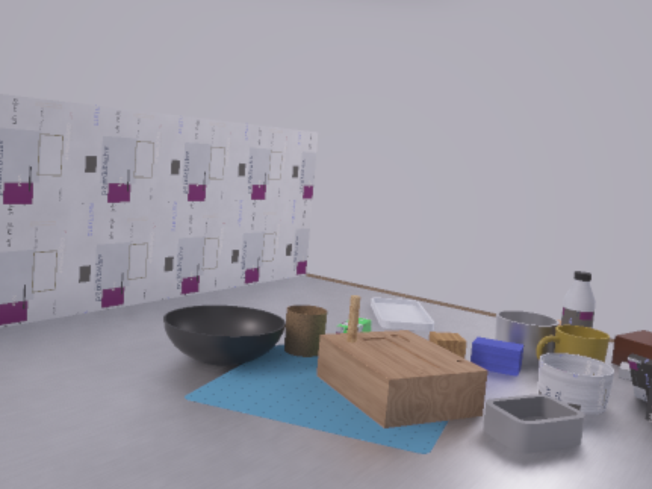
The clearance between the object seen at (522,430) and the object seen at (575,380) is 59 mm.
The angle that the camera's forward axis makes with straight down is 82°.
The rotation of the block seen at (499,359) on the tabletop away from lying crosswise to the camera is 23°.
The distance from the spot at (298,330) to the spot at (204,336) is 182 mm.
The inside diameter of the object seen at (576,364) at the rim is 104 mm.
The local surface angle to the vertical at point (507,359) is 0°.
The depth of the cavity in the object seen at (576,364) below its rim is 51 mm.
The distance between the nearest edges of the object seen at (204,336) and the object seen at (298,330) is 13 mm.
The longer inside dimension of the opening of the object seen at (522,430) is 93 mm.
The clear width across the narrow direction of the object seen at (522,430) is 67 mm.
